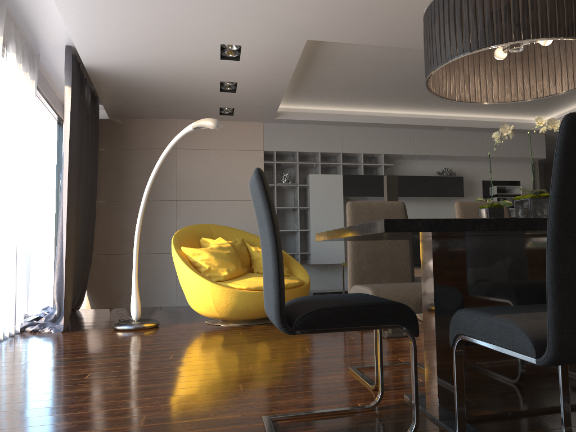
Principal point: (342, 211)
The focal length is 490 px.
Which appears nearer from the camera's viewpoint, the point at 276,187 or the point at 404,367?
the point at 404,367

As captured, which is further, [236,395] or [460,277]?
[236,395]

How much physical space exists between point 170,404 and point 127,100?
4.56 m

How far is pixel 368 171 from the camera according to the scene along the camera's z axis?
301 inches

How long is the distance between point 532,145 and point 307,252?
4056mm

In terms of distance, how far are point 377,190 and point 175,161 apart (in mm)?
2850

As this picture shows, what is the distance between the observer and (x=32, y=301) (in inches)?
206

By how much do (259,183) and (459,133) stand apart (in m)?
6.46

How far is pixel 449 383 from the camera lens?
6.31 ft

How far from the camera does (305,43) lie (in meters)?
4.81

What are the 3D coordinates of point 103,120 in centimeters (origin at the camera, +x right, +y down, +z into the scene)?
(-318, -120, 659)

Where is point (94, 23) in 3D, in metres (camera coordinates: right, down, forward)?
(-1.95, -1.48, 3.90)

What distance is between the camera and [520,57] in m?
1.96

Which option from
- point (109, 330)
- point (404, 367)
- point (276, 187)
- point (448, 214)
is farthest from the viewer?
point (448, 214)

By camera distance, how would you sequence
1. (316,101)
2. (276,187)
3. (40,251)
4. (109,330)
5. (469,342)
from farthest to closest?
(276,187), (316,101), (40,251), (109,330), (469,342)

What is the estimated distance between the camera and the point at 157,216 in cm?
654

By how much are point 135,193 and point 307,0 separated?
13.3 feet

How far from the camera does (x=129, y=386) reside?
2558 millimetres

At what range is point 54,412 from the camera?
7.08 feet

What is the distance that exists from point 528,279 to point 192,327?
3.44 meters

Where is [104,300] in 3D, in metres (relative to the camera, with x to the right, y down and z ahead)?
(-3.08, 1.16, 6.40)

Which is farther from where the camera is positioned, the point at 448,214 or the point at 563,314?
the point at 448,214

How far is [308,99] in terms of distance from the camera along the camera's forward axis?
6.58m
